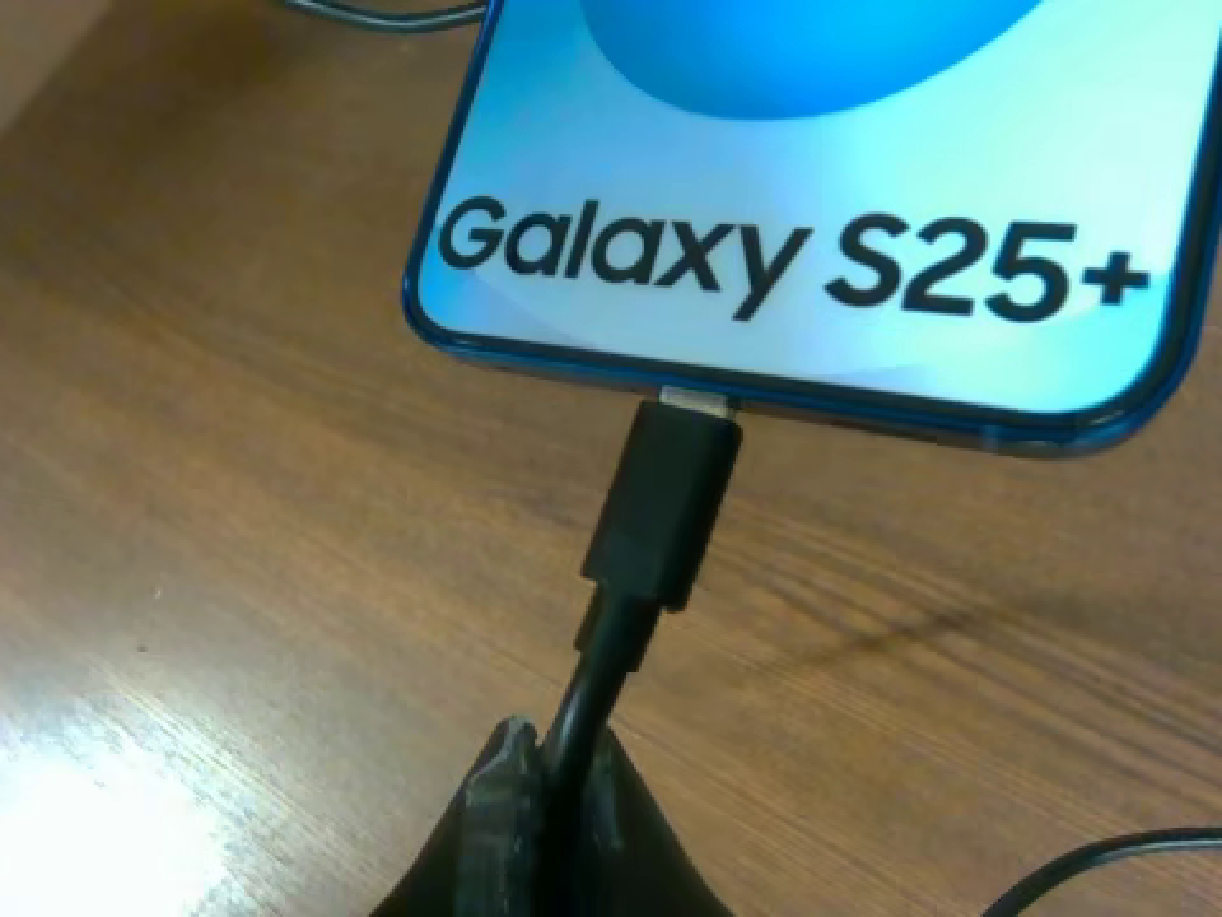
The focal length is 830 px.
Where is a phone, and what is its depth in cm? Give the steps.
Position in the image: (843, 212)
Endpoints: (421, 227), (1218, 227)
Apparent size = 1218 - 421 = 797 px
True size: about 7.5 cm
Distance from the camera = focal length * true size / apparent size = 830 * 7.5 / 797 = 7.8 cm
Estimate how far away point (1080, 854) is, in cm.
26.3
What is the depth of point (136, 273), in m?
0.57
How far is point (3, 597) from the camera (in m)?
0.47
